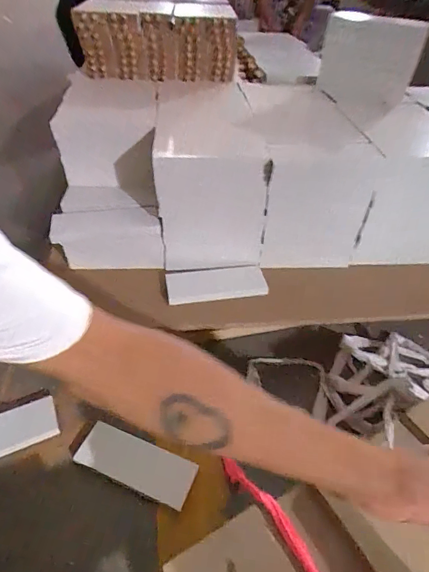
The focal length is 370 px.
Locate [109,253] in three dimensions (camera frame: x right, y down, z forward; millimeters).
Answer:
(-196, -60, 685)

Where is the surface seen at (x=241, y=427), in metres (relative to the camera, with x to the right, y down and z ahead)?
(0.023, 0.121, 0.313)

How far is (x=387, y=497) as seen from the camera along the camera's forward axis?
30.7 cm

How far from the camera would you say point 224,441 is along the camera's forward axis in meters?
0.316

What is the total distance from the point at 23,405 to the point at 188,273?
0.357 metres

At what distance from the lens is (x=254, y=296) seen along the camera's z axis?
2.179 feet

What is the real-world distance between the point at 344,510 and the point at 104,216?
22.41 inches

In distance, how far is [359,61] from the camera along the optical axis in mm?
745

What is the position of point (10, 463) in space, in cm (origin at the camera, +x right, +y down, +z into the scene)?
(-31.2, 27.2, 56.1)

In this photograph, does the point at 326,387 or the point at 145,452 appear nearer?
the point at 145,452

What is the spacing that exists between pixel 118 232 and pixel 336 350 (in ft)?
1.542

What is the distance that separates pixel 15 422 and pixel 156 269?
1.129 feet

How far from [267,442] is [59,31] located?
203.4 cm

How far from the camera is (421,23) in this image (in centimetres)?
57.9

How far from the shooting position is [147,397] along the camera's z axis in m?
0.312

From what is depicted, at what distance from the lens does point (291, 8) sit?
4.307 feet

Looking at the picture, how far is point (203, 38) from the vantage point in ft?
2.263

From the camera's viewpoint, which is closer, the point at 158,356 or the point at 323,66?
the point at 158,356

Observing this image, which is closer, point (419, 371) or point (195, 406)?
point (195, 406)

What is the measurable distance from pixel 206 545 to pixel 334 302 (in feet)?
1.409

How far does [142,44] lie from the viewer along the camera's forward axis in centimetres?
73.3

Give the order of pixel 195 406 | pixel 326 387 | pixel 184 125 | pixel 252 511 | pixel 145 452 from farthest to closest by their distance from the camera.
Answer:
pixel 184 125 > pixel 326 387 > pixel 145 452 > pixel 252 511 > pixel 195 406

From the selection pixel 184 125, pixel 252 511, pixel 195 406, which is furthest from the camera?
pixel 184 125
